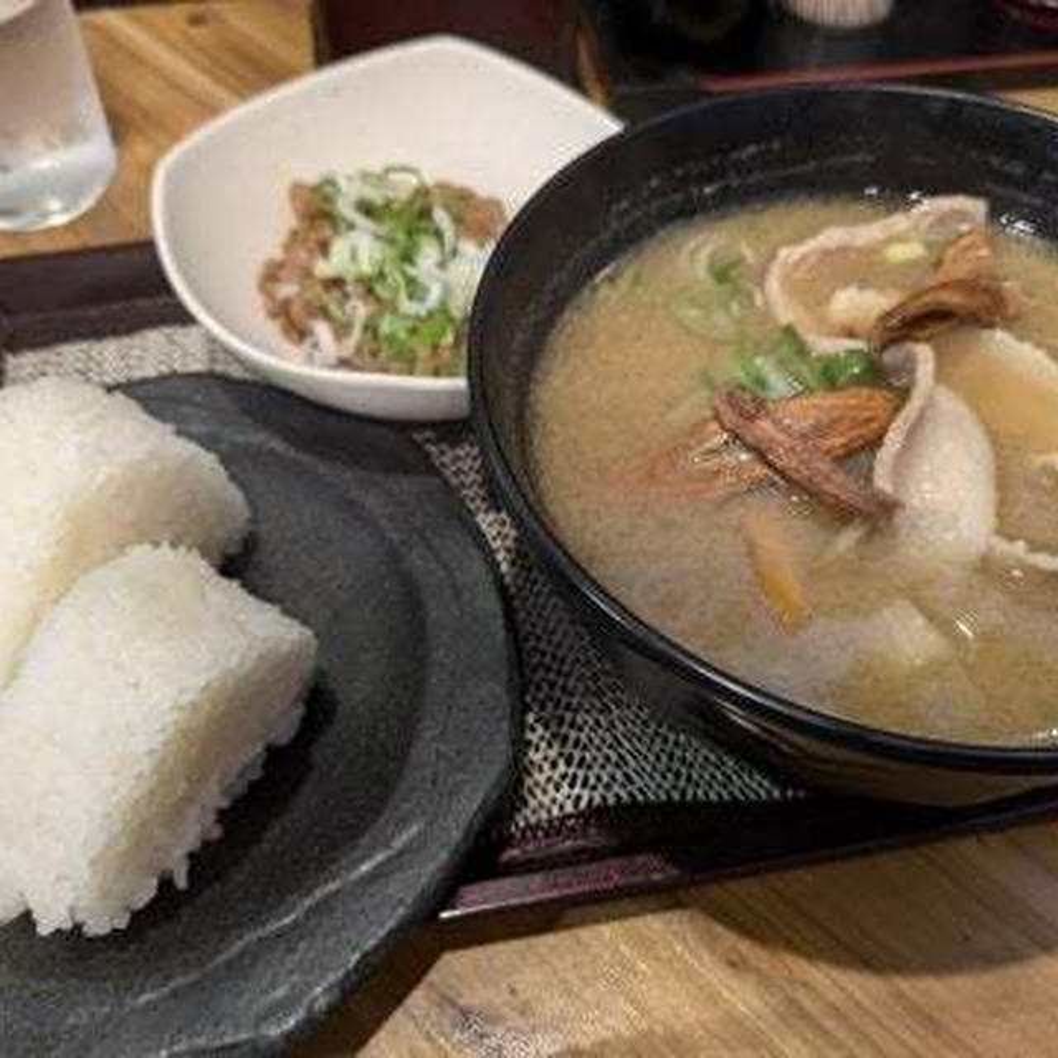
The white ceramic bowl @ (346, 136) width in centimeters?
11.5 centimeters

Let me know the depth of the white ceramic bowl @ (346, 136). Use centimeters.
55.7 centimeters

